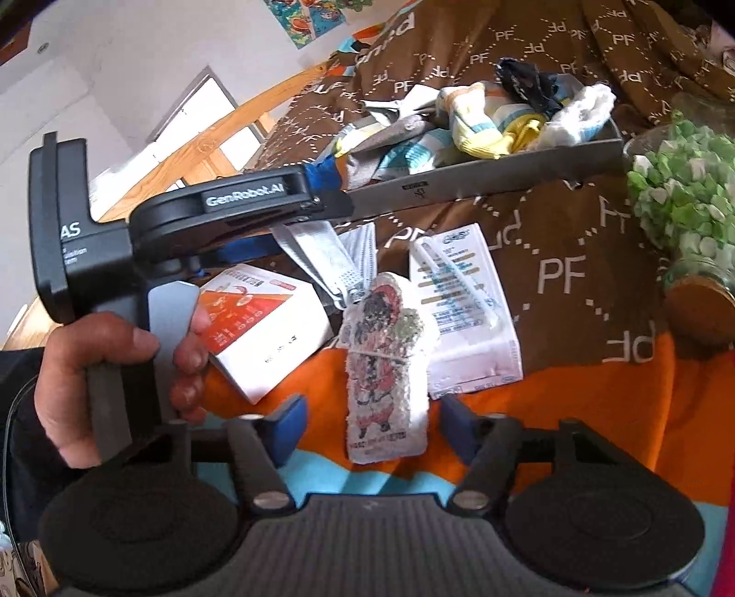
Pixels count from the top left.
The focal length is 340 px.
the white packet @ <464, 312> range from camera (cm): 17
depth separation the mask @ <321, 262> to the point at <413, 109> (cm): 7
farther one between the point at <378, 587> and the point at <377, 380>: point at <377, 380>
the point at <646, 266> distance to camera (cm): 16
